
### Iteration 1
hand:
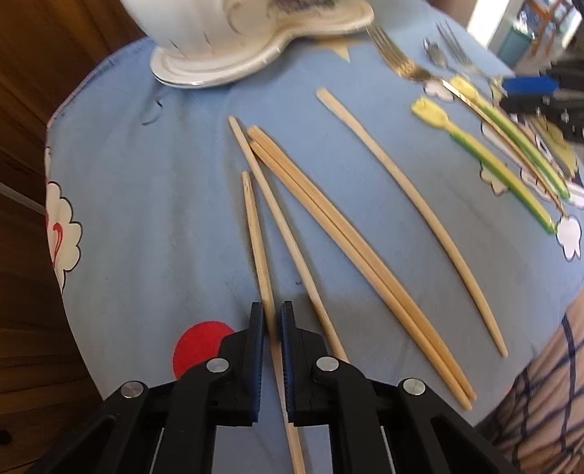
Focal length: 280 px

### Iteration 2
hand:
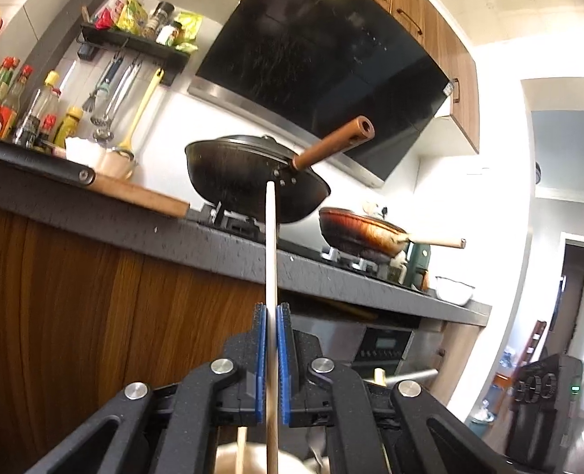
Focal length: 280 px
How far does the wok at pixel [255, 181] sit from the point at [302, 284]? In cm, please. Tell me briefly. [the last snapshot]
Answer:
That's roughly 24.1 centimetres.
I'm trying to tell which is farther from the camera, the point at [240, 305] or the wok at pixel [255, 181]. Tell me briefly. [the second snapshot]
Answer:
The wok at pixel [255, 181] is further.
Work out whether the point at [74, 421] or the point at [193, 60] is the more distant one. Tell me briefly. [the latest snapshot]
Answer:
It would be the point at [193, 60].
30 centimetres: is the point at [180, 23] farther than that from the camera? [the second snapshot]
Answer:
Yes.
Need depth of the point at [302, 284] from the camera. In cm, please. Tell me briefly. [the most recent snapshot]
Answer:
Looks like 35.5 centimetres.
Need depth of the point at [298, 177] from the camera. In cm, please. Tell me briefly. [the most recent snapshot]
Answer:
It's 51.6 centimetres away.
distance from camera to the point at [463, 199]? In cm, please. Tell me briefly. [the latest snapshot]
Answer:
Roughly 114.9 centimetres from the viewpoint.
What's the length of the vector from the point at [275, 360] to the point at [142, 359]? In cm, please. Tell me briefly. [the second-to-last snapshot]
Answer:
The distance is about 6.7 centimetres.
